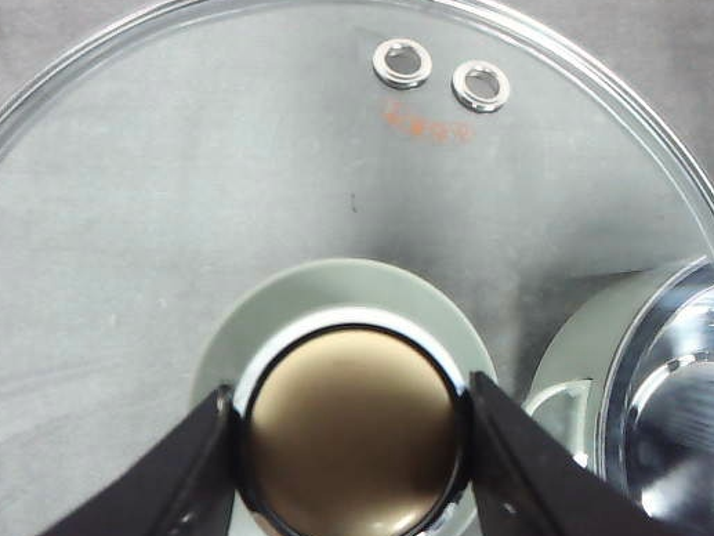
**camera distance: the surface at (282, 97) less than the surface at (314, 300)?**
No.

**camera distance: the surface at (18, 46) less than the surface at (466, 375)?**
No.

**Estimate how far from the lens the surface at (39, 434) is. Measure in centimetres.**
43.2

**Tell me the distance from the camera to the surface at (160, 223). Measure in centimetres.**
46.8

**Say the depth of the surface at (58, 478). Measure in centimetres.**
42.4

